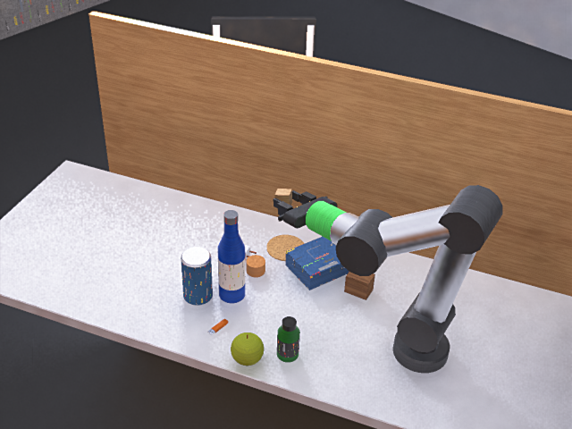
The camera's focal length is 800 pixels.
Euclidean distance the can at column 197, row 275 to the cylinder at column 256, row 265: 0.2 m
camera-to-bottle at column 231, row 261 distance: 1.7 m
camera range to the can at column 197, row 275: 1.7 m
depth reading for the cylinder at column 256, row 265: 1.8 m
